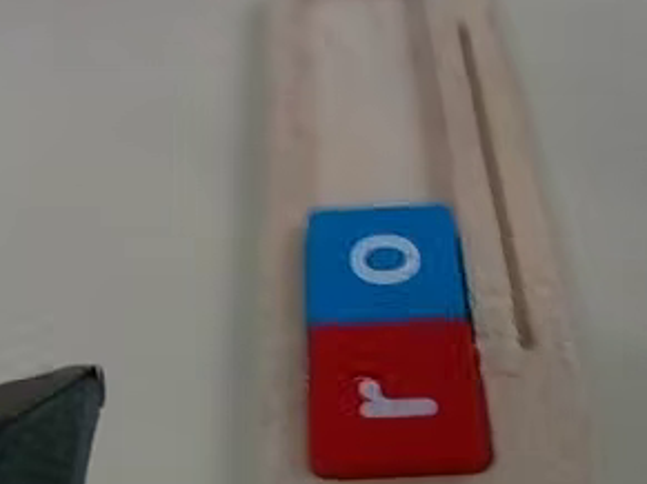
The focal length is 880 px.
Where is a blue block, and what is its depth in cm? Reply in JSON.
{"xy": [379, 265], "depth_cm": 18.5}
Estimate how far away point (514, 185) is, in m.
0.206
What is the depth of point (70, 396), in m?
0.090
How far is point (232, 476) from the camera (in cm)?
16.9
